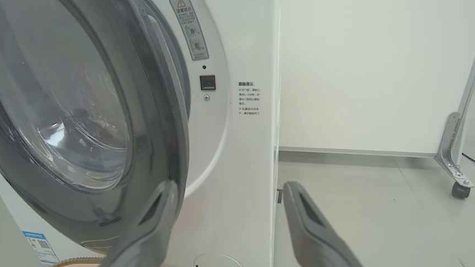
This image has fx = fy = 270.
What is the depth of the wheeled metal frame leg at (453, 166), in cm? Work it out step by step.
Physical span ≈ 23.5 cm
Endpoints: (446, 123), (458, 197)
Span in pixels = sqrt((458 - 446)^2 + (197 - 123)^2) = 75 px
Depth = focal length * physical span / span in pixels = 270 * 23.5 / 75 = 84.6 cm
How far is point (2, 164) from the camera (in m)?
0.46
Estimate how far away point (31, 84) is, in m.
0.44
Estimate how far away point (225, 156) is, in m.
0.39
